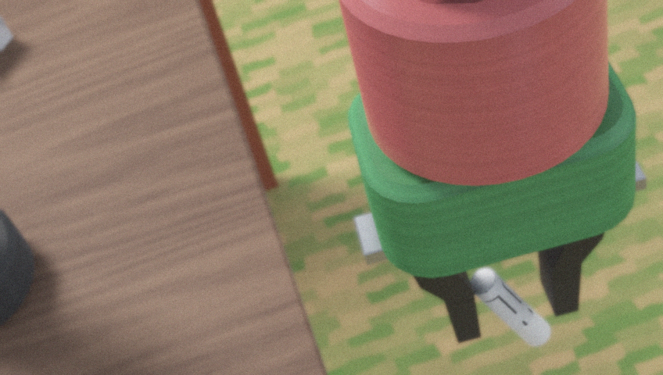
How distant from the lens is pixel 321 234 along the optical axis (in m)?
1.567

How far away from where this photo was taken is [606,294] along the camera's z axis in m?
1.441

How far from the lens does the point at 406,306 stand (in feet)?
4.851

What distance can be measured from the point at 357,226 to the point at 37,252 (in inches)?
14.10

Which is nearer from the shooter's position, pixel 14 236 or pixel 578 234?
pixel 578 234

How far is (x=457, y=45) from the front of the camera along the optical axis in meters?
0.260

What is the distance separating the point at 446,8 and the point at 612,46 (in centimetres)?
147.9

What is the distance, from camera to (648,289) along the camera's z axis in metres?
1.435

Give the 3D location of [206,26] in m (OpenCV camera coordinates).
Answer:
(-0.086, -0.111, 0.746)

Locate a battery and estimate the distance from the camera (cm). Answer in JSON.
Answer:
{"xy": [510, 307], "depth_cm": 38.5}

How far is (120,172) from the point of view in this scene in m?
0.683

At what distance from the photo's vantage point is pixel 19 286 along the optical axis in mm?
629

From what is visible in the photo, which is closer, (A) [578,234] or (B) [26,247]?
(A) [578,234]

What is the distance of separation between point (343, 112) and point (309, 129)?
5.9 cm

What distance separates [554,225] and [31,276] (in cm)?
40.4

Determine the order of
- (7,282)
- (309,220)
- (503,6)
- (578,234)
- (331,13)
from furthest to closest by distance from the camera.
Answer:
1. (331,13)
2. (309,220)
3. (7,282)
4. (578,234)
5. (503,6)

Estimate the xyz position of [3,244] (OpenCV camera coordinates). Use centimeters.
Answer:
(-18.7, 3.3, 62.2)

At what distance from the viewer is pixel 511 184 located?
1.000 feet
